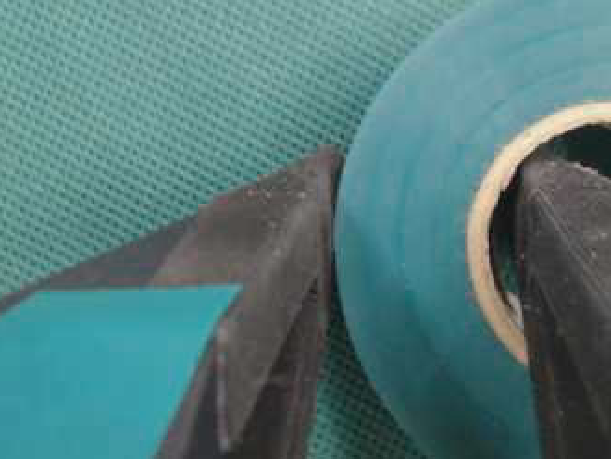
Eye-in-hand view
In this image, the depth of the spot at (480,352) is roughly 14.3 cm.
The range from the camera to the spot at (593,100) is 13.9 cm.
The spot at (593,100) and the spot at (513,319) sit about 2.8 cm from each other.
